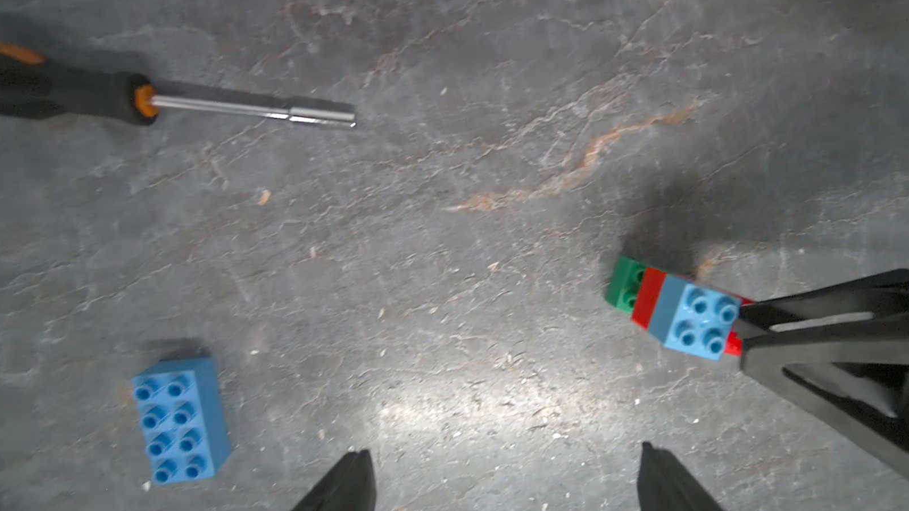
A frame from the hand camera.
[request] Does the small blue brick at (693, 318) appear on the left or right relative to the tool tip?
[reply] right
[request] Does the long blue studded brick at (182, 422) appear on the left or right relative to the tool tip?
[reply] left
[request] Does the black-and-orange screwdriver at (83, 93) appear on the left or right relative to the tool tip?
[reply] left
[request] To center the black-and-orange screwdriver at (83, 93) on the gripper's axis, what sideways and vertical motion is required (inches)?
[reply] 7.9 inches to the left and 2.9 inches up
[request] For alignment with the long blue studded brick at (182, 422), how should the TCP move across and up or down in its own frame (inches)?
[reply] 7.1 inches to the left and 3.3 inches down
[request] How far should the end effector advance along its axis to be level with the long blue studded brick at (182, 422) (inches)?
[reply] 3.6 inches
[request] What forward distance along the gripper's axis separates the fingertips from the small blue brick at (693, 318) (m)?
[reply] 0.091 metres
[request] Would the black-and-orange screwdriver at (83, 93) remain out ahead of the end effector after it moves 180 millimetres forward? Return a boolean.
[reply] false
